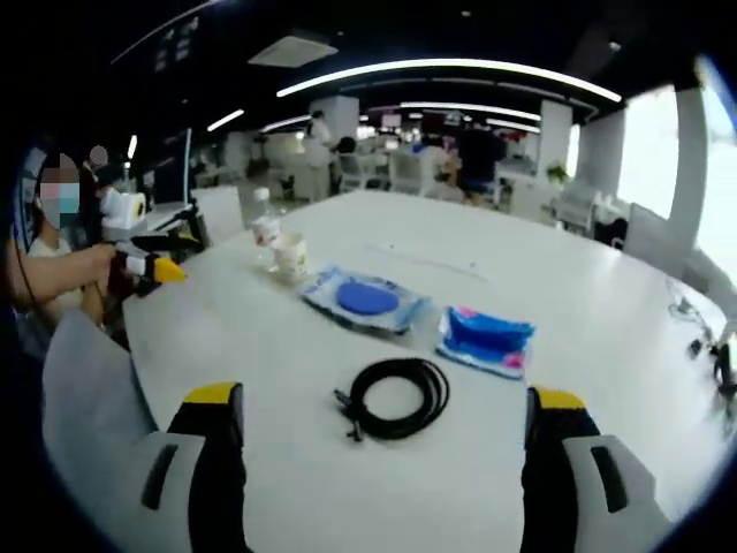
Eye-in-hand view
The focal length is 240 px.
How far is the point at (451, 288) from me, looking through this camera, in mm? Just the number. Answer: 447
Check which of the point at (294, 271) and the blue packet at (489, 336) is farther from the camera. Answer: point at (294, 271)
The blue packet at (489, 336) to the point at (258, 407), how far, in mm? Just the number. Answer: 309
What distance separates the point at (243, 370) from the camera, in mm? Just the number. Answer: 275
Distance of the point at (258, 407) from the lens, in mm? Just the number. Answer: 232
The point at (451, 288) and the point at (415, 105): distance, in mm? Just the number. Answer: 5861
